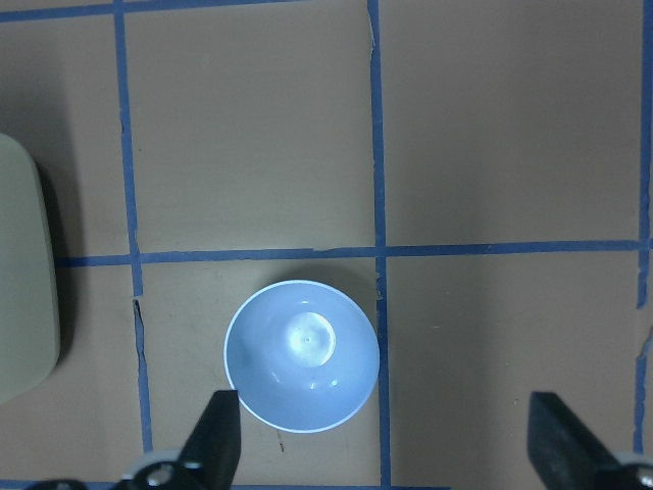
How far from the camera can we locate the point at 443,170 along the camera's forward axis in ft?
1.44

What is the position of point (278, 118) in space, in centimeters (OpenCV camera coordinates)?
(-4.8, -12.1, 44.7)

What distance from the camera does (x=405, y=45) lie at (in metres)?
0.43

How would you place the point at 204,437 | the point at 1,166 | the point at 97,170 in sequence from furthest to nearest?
the point at 97,170, the point at 1,166, the point at 204,437

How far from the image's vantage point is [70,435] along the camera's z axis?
1.620ft

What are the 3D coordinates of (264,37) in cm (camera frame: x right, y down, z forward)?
(-6.0, -19.5, 44.1)

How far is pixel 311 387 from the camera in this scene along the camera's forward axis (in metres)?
0.45

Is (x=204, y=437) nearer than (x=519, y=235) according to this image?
Yes

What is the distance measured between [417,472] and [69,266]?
1.323 feet

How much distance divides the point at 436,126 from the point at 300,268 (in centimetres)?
18.5

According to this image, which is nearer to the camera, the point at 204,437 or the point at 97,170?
the point at 204,437

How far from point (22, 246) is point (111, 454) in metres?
0.23

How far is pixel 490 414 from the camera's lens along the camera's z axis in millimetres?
458

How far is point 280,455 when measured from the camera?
18.90 inches

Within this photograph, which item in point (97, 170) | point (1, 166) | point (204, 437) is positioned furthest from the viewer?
point (97, 170)

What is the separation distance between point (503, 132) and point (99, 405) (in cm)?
48.2

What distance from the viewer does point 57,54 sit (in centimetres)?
45.7

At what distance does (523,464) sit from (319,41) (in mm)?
449

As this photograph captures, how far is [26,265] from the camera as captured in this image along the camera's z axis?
42.5cm

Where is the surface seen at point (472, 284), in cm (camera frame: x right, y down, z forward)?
(13.6, 3.5, 44.7)

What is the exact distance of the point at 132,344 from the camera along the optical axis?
47.9cm

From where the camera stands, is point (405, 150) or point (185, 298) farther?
point (185, 298)

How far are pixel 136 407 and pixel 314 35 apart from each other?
408 mm
